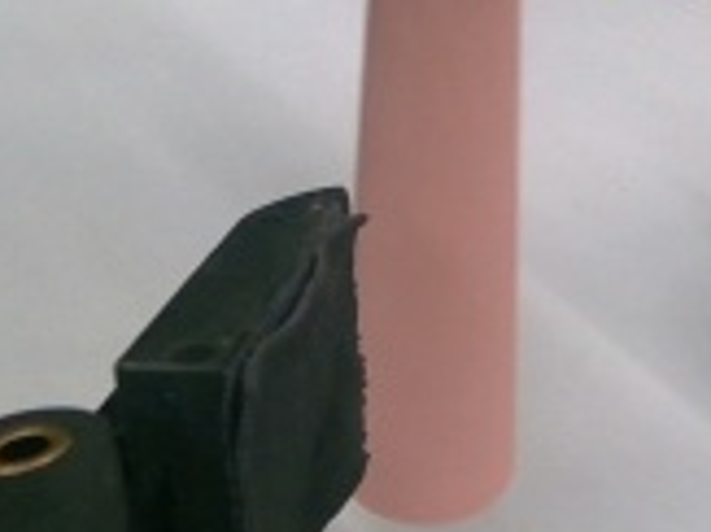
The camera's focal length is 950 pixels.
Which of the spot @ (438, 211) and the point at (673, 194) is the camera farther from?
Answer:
The more distant is the point at (673, 194).
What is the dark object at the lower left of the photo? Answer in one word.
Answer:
Gripper
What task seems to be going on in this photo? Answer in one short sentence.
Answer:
A gripper seems to be getting into place to grasp a pink cylindrical object.
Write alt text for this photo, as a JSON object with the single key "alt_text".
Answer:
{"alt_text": "A black gripper finger beside a smooth pink cylindrical object on a white surface."}
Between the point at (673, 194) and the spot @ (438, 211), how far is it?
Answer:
Around 20.9cm, point to point.
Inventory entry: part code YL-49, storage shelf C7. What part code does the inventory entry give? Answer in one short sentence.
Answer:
The part code is YL-49.
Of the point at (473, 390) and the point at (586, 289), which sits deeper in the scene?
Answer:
The point at (586, 289), by depth.
